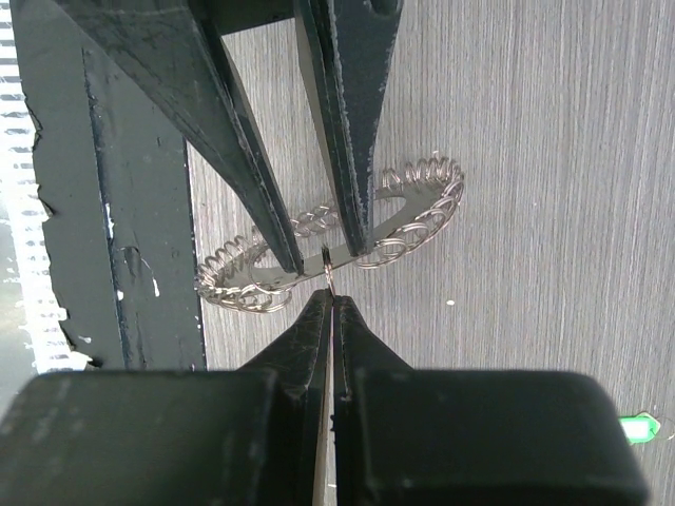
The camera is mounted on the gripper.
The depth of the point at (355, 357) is 8.6 centimetres.
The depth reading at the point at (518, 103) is 28.7 centimetres.
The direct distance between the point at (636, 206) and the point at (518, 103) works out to 12.2 centimetres.
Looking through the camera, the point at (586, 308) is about 32.3 centimetres away.
